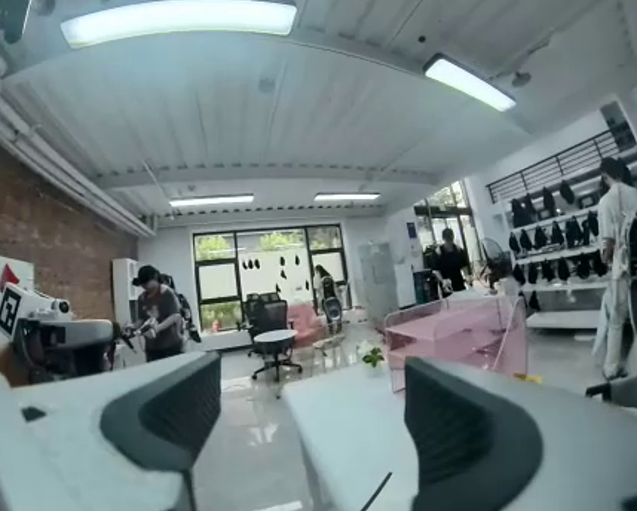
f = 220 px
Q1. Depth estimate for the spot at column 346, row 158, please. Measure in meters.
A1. 3.09 meters

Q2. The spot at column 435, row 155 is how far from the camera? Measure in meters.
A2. 3.22 meters

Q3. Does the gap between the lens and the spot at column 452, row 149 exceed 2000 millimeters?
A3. yes

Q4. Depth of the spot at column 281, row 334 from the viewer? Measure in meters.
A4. 2.57 meters

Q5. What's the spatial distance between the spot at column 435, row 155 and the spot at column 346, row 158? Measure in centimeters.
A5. 151 centimeters

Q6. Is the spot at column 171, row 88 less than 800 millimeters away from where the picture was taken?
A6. no

